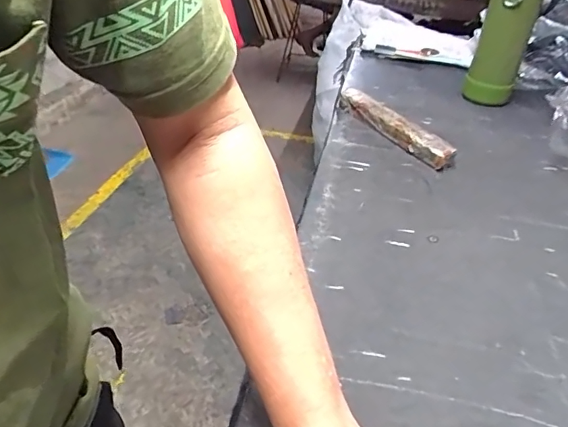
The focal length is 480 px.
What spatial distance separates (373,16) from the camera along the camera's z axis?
180.3 cm

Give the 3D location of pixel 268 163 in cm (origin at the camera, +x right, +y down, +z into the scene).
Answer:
(-1.1, -3.6, 34.1)

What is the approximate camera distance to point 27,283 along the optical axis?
0.272 m

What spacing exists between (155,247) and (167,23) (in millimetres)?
1741

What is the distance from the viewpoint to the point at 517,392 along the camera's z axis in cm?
40.4

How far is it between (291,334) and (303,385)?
3.2 cm

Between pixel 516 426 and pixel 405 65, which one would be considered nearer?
pixel 516 426

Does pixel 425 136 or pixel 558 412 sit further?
pixel 425 136

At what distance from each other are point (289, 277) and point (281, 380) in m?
0.065

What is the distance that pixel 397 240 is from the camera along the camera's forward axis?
0.574 metres

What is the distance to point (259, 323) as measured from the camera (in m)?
0.303

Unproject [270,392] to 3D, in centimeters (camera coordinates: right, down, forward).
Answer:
(-0.8, 11.3, 29.9)

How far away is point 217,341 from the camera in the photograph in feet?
4.977

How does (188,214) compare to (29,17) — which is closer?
(29,17)

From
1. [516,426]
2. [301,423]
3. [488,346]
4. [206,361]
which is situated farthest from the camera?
[206,361]

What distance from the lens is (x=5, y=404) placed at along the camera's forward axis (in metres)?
0.254

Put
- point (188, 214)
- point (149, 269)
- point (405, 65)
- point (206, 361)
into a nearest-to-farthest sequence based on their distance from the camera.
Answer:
point (188, 214) → point (405, 65) → point (206, 361) → point (149, 269)

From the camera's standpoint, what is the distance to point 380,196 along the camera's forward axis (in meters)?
0.663

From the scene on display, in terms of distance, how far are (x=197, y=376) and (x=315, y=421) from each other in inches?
48.05

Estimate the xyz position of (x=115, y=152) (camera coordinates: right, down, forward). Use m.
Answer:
(-0.468, -0.170, 1.322)

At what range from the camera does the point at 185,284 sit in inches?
68.00

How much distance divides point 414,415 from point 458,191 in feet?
1.321

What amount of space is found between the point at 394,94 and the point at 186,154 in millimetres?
820
